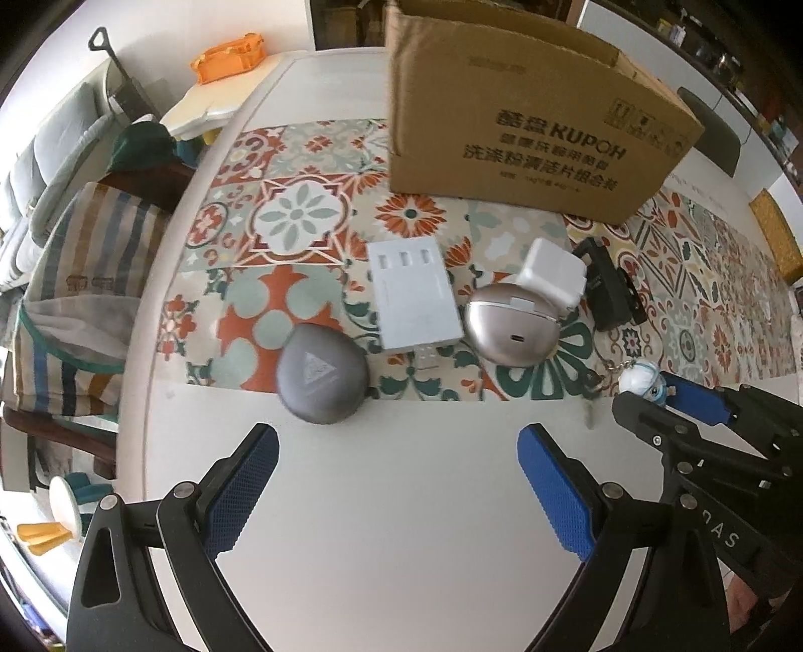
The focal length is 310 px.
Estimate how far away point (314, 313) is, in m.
0.197
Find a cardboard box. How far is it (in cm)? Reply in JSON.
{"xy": [511, 105], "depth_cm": 13.5}
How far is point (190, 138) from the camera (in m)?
0.750
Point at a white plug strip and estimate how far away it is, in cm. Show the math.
Position in the image: (416, 306)
Opposite edges: (376, 298), (451, 287)
Apparent size = √((451 - 376)² + (298 - 287)²) = 76 px
Actual size ≈ 4.7 cm
Distance from the camera = focal length × actual size / apparent size = 310 × 4.7 / 76 = 19.2 cm
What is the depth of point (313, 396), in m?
0.156
